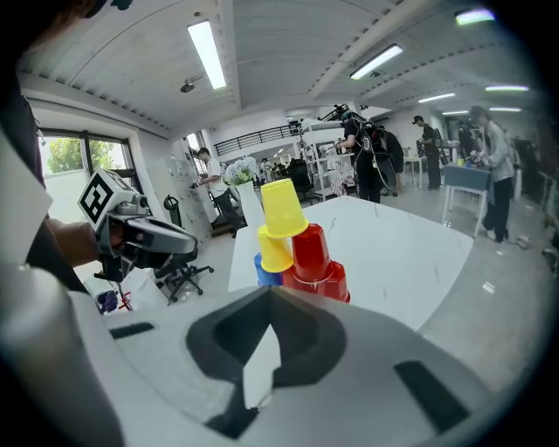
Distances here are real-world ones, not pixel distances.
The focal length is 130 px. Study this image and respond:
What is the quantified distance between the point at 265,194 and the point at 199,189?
11.032ft

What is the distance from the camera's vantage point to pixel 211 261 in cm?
198.1

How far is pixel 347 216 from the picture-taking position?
20.70 inches

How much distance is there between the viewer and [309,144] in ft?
9.587

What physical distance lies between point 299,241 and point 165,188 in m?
2.580

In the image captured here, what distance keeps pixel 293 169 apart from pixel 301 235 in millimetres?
3379

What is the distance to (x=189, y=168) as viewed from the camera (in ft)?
8.520

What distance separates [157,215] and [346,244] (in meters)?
2.833

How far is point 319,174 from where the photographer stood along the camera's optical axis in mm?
2899

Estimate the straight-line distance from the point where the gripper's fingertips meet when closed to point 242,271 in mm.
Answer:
311

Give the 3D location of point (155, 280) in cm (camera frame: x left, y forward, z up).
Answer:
(143.9, 122.3, -70.1)

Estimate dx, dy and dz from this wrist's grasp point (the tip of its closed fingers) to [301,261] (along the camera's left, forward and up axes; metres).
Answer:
(-0.052, 0.090, -0.005)

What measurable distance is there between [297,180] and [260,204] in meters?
2.930

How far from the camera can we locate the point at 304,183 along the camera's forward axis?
324.2 cm

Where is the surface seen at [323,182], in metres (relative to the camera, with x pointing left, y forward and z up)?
(-1.342, 3.265, 1.072)

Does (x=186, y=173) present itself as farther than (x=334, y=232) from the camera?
Yes

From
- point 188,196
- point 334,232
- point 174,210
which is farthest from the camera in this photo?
point 188,196

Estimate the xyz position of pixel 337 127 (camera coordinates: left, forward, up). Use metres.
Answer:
(-1.789, 2.953, 2.637)

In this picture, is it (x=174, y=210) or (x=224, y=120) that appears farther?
(x=224, y=120)

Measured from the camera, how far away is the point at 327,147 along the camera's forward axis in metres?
3.029

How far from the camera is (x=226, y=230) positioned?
2.960 m

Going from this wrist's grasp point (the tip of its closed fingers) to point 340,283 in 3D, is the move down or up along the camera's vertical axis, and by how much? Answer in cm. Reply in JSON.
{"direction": "down", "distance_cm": 4.2}

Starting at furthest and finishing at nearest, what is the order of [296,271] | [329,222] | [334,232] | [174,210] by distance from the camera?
[174,210]
[329,222]
[334,232]
[296,271]

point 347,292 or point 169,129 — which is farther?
point 169,129

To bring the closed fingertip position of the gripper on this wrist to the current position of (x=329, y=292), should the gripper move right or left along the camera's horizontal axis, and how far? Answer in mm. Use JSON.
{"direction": "right", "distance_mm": 101}

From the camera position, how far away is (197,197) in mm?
2742

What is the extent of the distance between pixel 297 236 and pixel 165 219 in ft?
8.814
